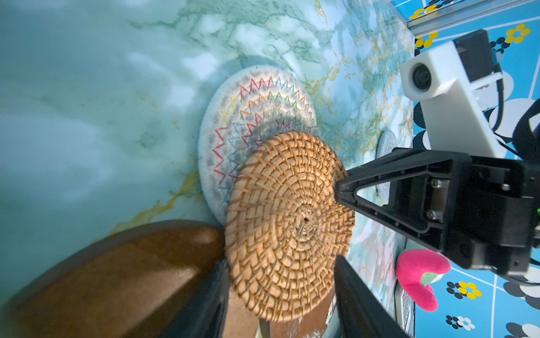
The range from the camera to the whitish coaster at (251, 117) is 0.112 m.
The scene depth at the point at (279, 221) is 0.112 m.
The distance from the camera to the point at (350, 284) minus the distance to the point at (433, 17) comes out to -0.365 m.
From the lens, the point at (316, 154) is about 0.136 m away.
